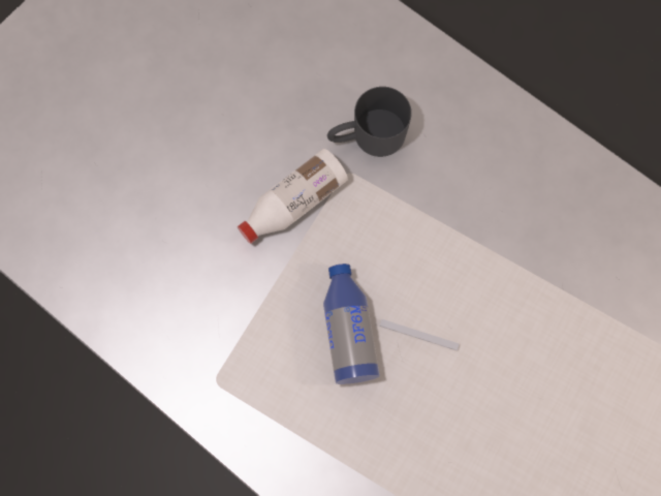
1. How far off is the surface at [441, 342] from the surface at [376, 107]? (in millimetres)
approximately 350 millimeters
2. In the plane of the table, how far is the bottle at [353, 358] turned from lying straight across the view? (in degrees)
approximately 81°
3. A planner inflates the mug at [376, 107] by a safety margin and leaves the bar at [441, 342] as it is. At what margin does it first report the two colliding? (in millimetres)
approximately 236 millimeters
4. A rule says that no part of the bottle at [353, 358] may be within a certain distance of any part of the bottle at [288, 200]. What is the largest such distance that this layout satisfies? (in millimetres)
approximately 82 millimeters
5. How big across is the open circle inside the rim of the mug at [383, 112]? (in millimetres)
approximately 76 millimeters
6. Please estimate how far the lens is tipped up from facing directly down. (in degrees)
approximately 17°
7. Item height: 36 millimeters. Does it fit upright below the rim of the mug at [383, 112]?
yes
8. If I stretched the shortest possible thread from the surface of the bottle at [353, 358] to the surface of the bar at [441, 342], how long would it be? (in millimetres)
approximately 19 millimeters
